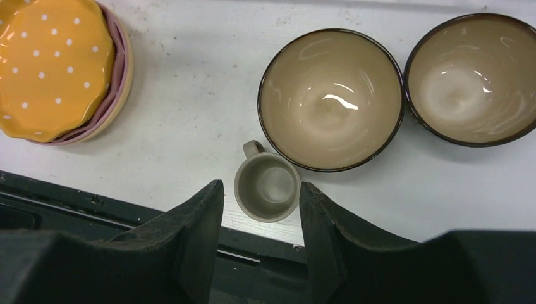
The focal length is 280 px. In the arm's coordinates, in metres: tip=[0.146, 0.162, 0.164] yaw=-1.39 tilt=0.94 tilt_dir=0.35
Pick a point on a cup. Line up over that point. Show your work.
Cup: pixel (267, 180)
Where the gripper would land: (290, 176)
Error right in the picture ≈ -0.032 m
Error up in the picture ≈ -0.005 m
Picture right, in the arm's axes = (cos(yaw), sin(yaw)) = (cos(-1.39), sin(-1.39)) = (0.180, -0.984)
Picture up, in the arm's axes = (-sin(yaw), cos(yaw)) = (0.984, 0.180)
Move = error right · picture right + error up · picture up = -0.032 · (0.180, -0.984) + (-0.005) · (0.984, 0.180) = (-0.011, 0.031) m
Goal = tip + move = (0.146, 0.162) + (-0.011, 0.031) = (0.135, 0.193) m
Distance to move = √((-0.011)² + 0.031²) = 0.033 m
Lined up before the move (within 0.02 m)? 0.033 ≥ 0.02, so no
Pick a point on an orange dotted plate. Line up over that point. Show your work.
Orange dotted plate: pixel (56, 49)
Where the gripper would land: (290, 176)
Error right in the picture ≈ -0.290 m
Error up in the picture ≈ 0.155 m
Picture right, in the arm's axes = (cos(yaw), sin(yaw)) = (cos(-1.39), sin(-1.39)) = (0.180, -0.984)
Picture up, in the arm's axes = (-sin(yaw), cos(yaw)) = (0.984, 0.180)
Move = error right · picture right + error up · picture up = -0.290 · (0.180, -0.984) + 0.155 · (0.984, 0.180) = (0.100, 0.313) m
Goal = tip + move = (0.146, 0.162) + (0.100, 0.313) = (0.246, 0.475) m
Distance to move = √(0.100² + 0.313²) = 0.329 m
Lined up before the move (within 0.02 m)? 0.329 ≥ 0.02, so no
